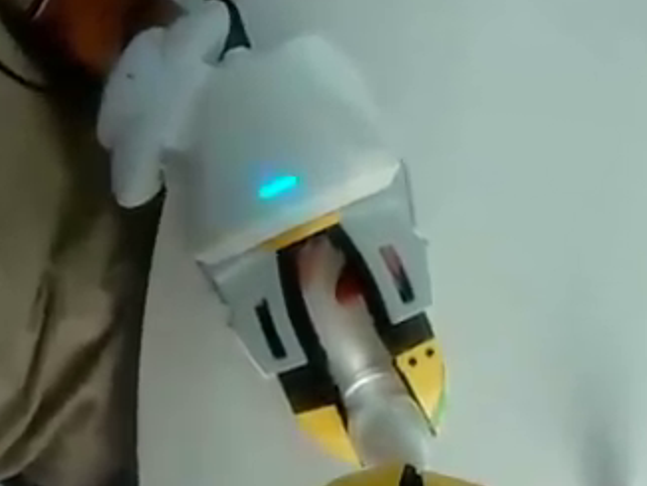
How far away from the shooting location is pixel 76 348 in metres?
0.233

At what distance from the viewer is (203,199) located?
0.343ft

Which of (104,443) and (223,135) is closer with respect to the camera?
(223,135)

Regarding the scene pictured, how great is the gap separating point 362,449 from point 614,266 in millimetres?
192

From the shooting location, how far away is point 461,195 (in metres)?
0.228

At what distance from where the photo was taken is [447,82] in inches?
9.37

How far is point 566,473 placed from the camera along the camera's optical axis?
0.204 metres

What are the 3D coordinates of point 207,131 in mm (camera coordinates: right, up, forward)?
(-31, 28, 103)

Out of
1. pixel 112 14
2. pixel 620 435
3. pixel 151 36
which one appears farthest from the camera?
pixel 112 14

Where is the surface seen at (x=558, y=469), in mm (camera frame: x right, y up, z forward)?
(140, -143, 204)

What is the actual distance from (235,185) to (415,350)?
115 millimetres

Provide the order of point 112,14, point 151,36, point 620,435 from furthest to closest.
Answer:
point 112,14 → point 620,435 → point 151,36

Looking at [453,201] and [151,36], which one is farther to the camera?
[453,201]

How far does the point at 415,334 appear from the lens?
176 millimetres

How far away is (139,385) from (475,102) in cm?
26.3

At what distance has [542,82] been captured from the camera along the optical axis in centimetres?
23.7

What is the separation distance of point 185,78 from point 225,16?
0.022 m

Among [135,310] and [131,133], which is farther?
[135,310]

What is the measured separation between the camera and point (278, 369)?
17.8 cm

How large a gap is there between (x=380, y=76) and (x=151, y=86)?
0.174m

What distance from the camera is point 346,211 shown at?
170mm

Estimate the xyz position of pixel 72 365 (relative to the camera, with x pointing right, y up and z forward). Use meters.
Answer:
(-0.169, -0.074, 0.232)

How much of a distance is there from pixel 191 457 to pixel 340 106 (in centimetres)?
21.1
